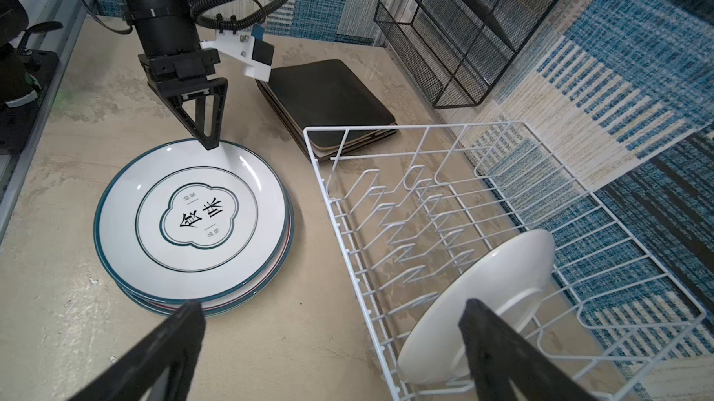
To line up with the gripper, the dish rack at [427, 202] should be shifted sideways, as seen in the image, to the left.
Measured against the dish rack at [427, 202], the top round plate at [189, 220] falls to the left in the image.
